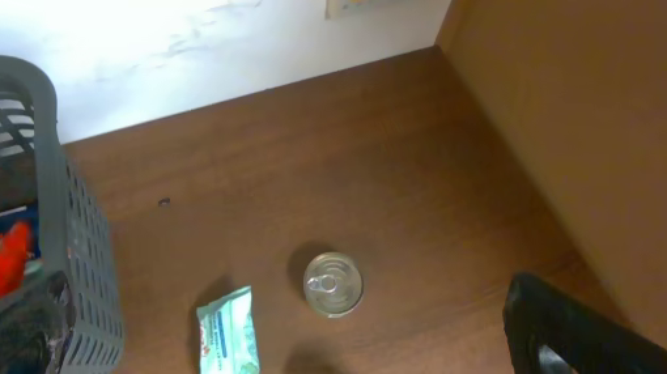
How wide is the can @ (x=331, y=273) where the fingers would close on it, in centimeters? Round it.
7 centimeters
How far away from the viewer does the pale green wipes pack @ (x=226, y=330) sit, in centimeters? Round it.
49 centimeters
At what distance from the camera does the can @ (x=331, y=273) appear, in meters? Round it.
0.53 meters
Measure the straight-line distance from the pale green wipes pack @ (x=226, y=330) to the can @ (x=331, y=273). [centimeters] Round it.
14 centimeters
